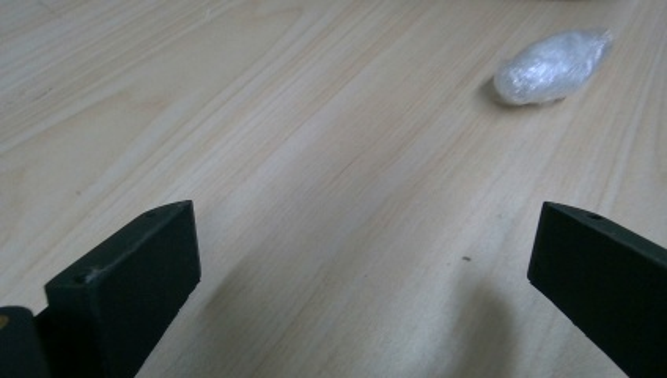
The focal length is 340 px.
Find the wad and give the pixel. [551, 66]
